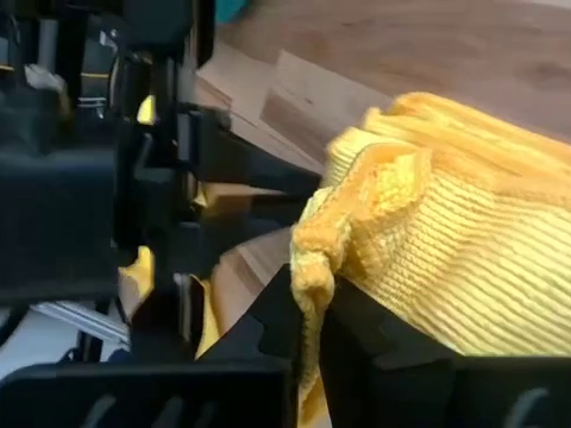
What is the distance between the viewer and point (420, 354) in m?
0.060

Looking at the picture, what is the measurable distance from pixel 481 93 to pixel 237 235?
0.107 meters

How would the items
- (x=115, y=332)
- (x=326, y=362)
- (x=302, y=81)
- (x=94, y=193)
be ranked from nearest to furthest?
1. (x=326, y=362)
2. (x=94, y=193)
3. (x=302, y=81)
4. (x=115, y=332)

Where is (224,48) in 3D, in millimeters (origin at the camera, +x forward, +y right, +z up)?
(292, -47, 127)

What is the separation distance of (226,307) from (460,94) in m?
0.204

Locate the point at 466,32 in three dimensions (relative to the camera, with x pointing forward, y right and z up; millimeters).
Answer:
(145, 67, 68)

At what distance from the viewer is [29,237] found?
11.0cm

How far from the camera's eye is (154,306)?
16.2cm

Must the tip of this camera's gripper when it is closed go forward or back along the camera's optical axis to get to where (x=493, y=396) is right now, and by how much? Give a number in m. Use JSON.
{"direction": "back", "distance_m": 0.074}

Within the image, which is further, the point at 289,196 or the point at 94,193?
the point at 289,196

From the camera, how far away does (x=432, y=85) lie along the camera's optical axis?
0.156m

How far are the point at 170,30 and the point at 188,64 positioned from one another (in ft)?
0.058

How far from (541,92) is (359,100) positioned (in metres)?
0.078

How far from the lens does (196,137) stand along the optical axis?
149 mm

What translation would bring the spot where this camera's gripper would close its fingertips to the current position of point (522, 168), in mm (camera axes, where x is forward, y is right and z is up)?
(12, 67, 33)

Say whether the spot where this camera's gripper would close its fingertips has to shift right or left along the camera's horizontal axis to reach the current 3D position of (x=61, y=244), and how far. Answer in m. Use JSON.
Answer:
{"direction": "left", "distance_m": 0.074}

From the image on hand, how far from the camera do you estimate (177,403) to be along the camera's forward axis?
3.5cm

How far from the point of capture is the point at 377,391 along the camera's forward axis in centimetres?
5.6

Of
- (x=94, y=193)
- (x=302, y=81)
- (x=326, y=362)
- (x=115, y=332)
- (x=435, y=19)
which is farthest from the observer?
(x=115, y=332)

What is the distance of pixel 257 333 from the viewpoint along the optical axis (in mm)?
66

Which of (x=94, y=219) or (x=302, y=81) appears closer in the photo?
(x=94, y=219)

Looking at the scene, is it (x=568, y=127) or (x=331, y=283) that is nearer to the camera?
(x=331, y=283)

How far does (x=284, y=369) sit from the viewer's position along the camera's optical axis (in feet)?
0.118

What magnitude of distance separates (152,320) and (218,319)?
0.430ft

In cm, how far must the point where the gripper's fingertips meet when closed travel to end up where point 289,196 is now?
6.7

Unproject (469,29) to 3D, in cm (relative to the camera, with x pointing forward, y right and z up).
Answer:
(14.4, 6.8, 6.8)

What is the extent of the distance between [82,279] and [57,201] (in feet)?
0.085
